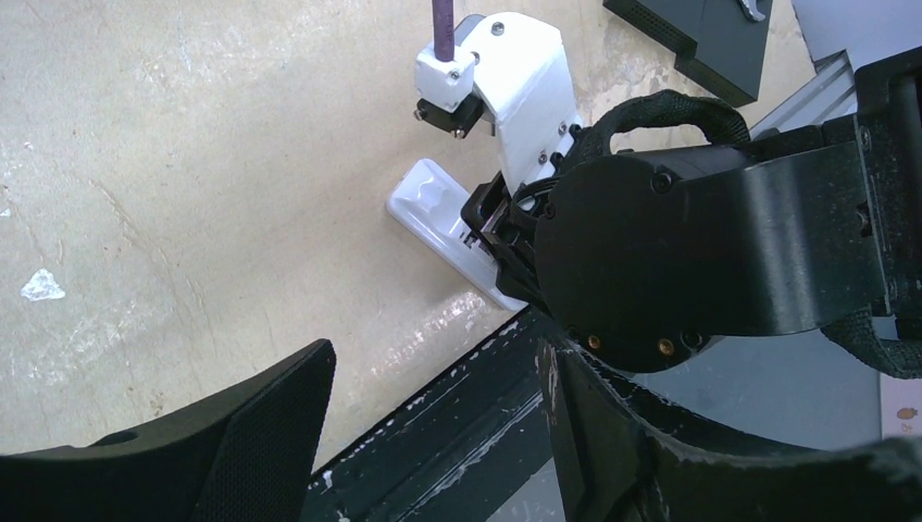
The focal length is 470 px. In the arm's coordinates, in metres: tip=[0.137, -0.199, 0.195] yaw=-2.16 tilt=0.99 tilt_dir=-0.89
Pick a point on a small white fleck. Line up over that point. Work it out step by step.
Small white fleck: pixel (39, 290)
Where the gripper would land: (340, 322)
Gap right in the image: about -0.160 m
Gap up in the image: about 0.018 m
Image right, in the arm's axes = (cos(yaw), sin(yaw)) = (cos(-2.16), sin(-2.16)) = (-0.556, -0.831)
Image up, in the arm's axes = (-sin(yaw), cos(yaw)) = (0.831, -0.556)
Move = gap right * image right + gap up * image up = -0.160 * (-0.556, -0.831) + 0.018 * (0.831, -0.556) = (0.104, 0.123) m
Goal = tip + move = (0.137, -0.199) + (0.104, 0.123) = (0.241, -0.076) m
Length of the move = sqrt(0.104^2 + 0.123^2) = 0.161 m
Lined up to begin with (within 0.02 m)? 0.161 >= 0.02, so no
